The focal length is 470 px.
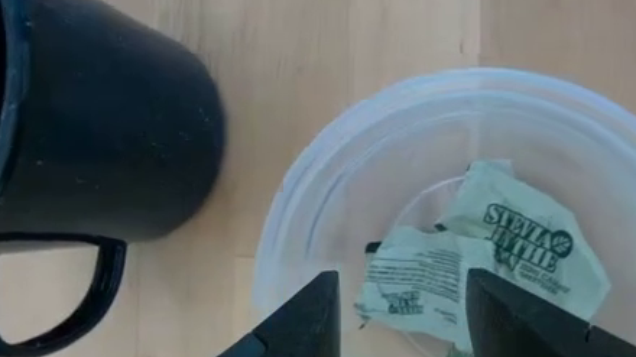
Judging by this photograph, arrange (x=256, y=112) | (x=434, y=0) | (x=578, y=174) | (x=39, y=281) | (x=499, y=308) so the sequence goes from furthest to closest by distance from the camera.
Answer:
(x=39, y=281) > (x=256, y=112) > (x=434, y=0) > (x=578, y=174) > (x=499, y=308)

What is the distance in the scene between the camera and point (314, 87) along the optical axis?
0.592 ft

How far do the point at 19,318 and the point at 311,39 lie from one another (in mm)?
193

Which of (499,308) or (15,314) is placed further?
(15,314)

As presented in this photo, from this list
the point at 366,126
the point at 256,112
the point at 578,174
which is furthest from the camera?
the point at 256,112

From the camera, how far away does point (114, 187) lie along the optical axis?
0.499 feet

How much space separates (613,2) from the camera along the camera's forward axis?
5.58 inches

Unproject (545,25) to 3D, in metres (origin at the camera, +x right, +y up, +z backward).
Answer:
(0.074, 0.050, -0.149)

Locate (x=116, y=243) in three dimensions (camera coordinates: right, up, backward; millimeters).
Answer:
(-76, -25, -183)

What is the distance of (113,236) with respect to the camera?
0.579 feet

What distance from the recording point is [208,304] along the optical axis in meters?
0.191

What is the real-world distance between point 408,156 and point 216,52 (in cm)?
9.9

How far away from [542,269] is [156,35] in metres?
0.156

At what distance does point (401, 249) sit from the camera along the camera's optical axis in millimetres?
150

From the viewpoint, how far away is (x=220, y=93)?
0.197 meters

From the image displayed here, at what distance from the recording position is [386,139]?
13.0 cm

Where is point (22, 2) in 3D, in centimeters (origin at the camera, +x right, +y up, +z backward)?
(-6.6, 4.0, -11.3)

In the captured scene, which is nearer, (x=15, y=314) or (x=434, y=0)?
(x=434, y=0)

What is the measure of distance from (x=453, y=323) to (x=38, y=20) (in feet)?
0.443

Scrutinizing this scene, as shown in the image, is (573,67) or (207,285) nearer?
(573,67)

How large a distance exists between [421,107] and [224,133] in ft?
0.331

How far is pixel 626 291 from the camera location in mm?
132

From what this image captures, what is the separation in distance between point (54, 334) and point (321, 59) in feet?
0.457
